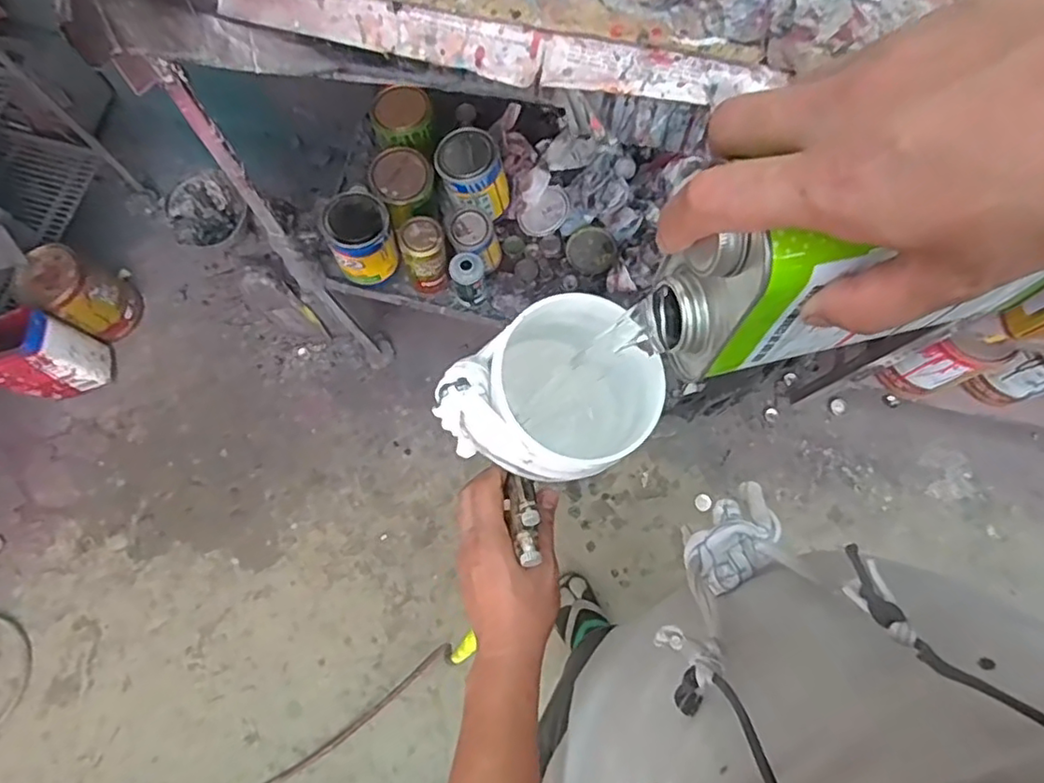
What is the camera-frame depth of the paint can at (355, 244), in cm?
104.3
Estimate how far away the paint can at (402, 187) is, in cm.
105.5
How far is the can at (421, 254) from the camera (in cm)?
104.1
